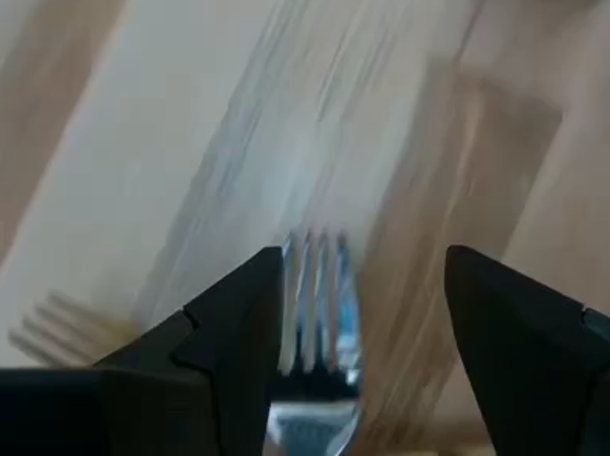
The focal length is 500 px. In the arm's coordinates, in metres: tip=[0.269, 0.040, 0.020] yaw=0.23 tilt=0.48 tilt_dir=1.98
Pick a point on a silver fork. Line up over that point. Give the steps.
Silver fork: at (318, 350)
Where the gripper would land: (366, 264)
Offset right in the picture ≈ -0.013 m
Offset up in the picture ≈ -0.023 m
Picture right, in the arm's axes = (cos(yaw), sin(yaw)) = (cos(0.23), sin(0.23)) = (0.974, 0.228)
Picture up, in the arm's axes = (-sin(yaw), cos(yaw)) = (-0.228, 0.974)
Move = offset right · picture right + offset up · picture up = -0.013 · (0.974, 0.228) + (-0.023) · (-0.228, 0.974) = (-0.007, -0.025) m
Goal = tip + move = (0.269, 0.040) + (-0.007, -0.025) = (0.262, 0.015) m
Distance to move = √((-0.007)² + (-0.025)²) = 0.026 m
Lined up already (within 0.02 m)? 0.026 ≥ 0.02, so no
